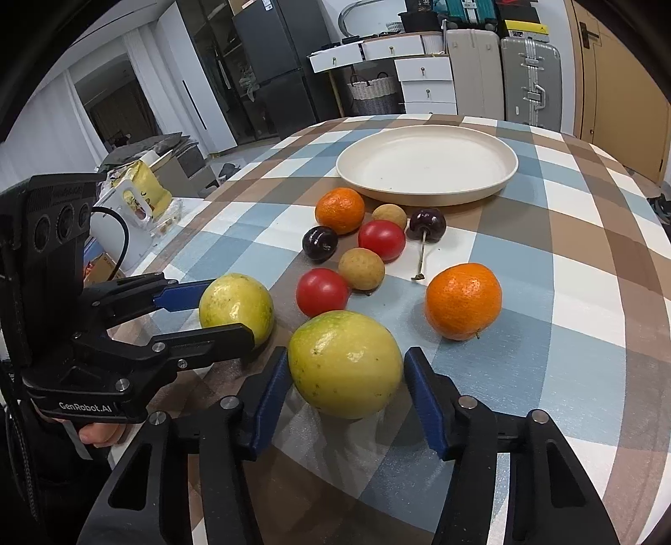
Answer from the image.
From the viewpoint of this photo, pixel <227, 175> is 172 cm away.
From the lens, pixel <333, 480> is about 9 cm away.
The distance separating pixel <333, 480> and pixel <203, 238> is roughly 29 cm.
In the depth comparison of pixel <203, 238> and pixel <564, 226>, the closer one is pixel <564, 226>.
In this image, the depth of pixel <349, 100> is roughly 166 cm.
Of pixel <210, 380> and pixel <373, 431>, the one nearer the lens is pixel <373, 431>.
